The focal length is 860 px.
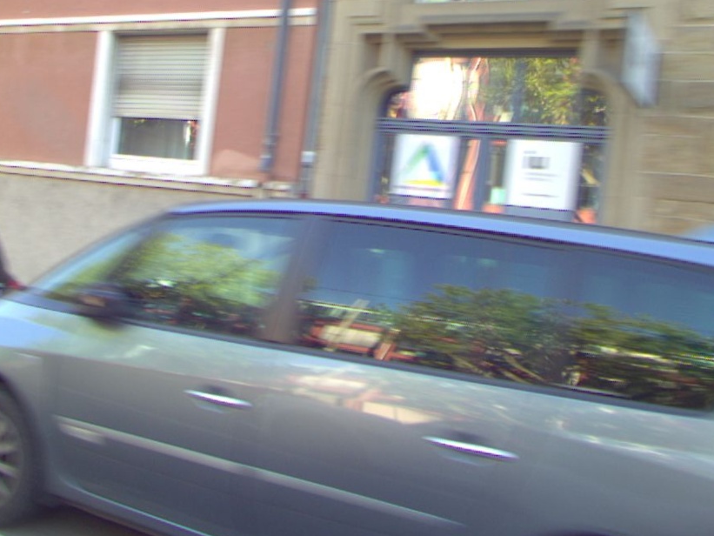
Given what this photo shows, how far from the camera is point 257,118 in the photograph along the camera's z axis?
8.70 metres

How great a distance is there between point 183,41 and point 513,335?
736 centimetres

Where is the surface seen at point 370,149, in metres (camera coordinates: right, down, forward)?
(0.12, -1.13, 8.55)

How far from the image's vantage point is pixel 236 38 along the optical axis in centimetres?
884

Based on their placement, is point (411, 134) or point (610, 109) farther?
point (411, 134)

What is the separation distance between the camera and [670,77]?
7.17 m

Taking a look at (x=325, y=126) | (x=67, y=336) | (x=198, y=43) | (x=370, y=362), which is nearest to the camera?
(x=370, y=362)

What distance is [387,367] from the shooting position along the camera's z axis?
127 inches

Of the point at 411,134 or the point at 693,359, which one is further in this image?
the point at 411,134

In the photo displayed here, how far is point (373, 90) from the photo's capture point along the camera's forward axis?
8356 mm

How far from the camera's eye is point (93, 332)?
3.75 meters

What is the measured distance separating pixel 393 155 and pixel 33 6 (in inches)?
188

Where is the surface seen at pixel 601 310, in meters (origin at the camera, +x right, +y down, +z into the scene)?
(0.77, 0.13, 2.87)

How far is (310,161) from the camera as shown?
27.9 ft

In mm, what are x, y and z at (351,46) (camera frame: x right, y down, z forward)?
(-70, -2071, 8320)

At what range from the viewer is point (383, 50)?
8442 mm

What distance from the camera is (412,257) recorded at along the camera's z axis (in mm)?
3331

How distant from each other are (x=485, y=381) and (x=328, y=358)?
0.59 meters

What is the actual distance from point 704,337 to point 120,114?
8061 millimetres

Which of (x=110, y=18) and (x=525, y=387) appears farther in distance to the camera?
(x=110, y=18)

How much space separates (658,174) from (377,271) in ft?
15.1

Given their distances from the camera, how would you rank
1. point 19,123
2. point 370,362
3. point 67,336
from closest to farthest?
point 370,362, point 67,336, point 19,123

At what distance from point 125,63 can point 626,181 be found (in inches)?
221
